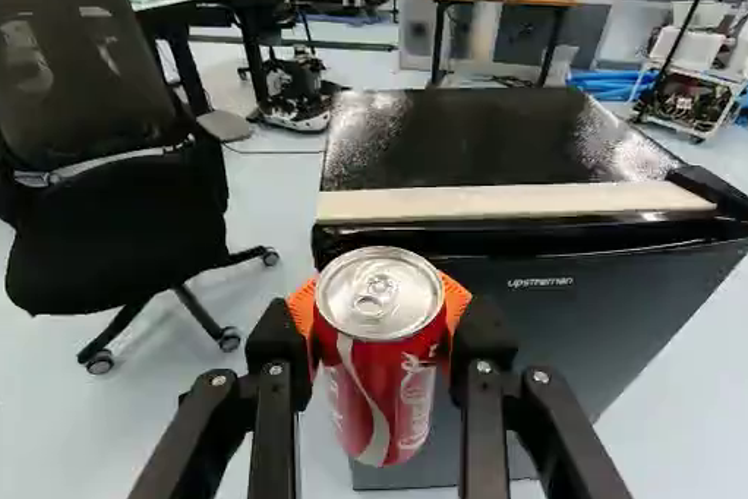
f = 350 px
the red can aperture needed	0.042 meters
depth at the red can	0.122 meters
